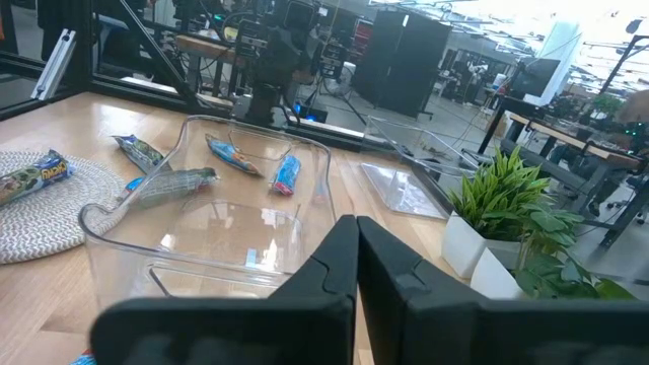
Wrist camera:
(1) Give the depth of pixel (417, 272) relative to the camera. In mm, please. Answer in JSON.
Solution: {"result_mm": 69}
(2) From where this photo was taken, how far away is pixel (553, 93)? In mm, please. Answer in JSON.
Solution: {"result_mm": 3432}
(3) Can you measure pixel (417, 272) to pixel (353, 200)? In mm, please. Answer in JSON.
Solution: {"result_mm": 482}
